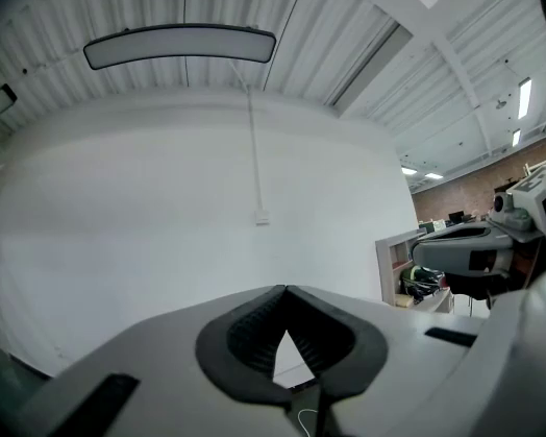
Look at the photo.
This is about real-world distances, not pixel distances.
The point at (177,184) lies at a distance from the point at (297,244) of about eighty-eight centimetres.
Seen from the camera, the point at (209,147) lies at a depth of one hundred two centimetres.
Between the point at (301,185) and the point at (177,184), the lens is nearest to the point at (177,184).
